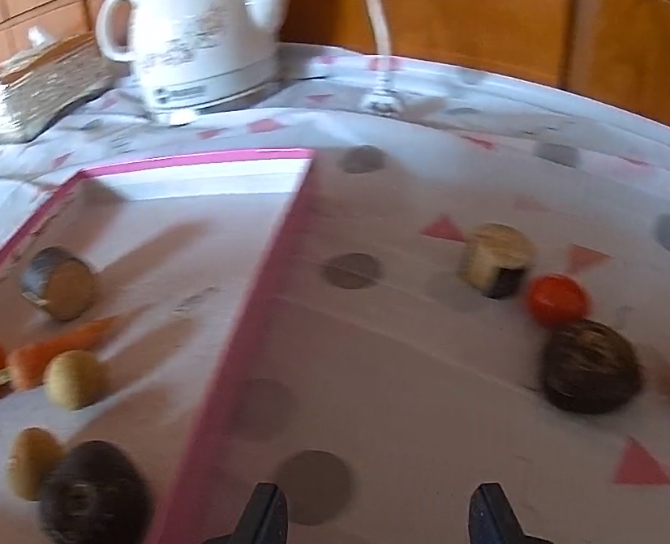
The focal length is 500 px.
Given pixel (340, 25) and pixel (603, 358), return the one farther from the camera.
Pixel (340, 25).
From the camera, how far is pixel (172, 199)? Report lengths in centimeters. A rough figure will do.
33 cm.
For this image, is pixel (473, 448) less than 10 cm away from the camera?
No.
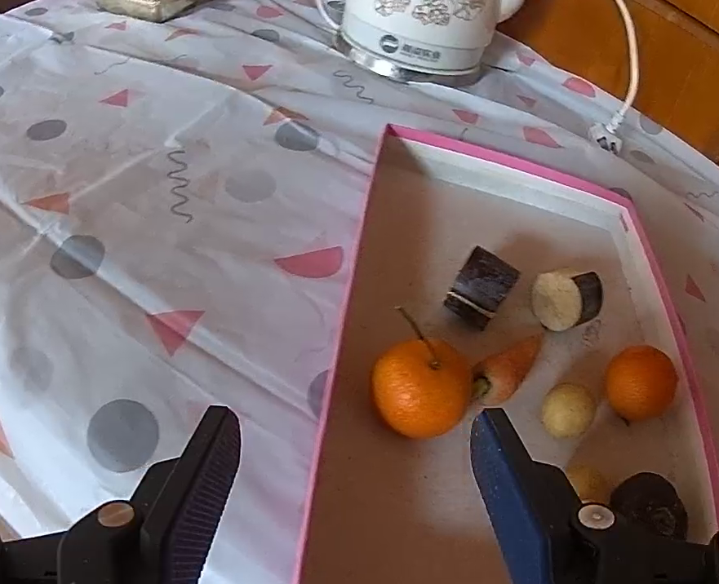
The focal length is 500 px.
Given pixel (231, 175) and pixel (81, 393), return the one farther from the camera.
Pixel (231, 175).
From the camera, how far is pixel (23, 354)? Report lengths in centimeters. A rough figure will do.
19 cm.
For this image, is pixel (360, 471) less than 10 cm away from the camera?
No.
